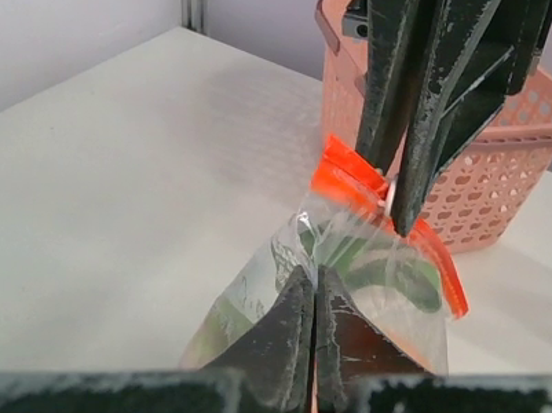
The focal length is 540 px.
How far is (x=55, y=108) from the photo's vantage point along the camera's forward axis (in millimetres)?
678

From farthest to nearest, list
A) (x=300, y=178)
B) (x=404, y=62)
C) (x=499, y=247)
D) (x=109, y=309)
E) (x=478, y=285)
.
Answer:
(x=300, y=178)
(x=499, y=247)
(x=478, y=285)
(x=109, y=309)
(x=404, y=62)

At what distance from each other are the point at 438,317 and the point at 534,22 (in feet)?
0.359

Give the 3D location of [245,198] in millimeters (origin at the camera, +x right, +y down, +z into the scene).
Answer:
(-31, -8, 582)

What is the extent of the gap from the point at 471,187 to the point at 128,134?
1.320ft

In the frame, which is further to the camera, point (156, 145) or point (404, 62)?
point (156, 145)

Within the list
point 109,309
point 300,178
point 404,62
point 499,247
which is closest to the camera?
point 404,62

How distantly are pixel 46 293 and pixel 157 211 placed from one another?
0.438 ft

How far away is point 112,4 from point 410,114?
70.8 centimetres

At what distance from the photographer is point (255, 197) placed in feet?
1.920

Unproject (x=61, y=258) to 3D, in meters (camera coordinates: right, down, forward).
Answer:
(-0.193, 0.047, 0.502)

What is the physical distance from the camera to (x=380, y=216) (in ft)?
0.556

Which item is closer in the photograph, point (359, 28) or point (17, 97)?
point (359, 28)

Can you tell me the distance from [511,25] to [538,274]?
43.0 centimetres

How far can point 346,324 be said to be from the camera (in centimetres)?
10.0

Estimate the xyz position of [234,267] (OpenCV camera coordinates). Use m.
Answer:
(-0.038, 0.058, 0.508)

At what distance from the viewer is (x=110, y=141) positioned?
638 mm

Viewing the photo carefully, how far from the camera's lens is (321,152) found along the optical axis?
0.657m

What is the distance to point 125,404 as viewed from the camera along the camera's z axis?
0.034 m

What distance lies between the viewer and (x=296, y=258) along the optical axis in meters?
0.155

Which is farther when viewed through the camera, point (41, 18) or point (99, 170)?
point (41, 18)

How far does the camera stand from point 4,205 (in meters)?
0.546

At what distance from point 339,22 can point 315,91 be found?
0.743 feet
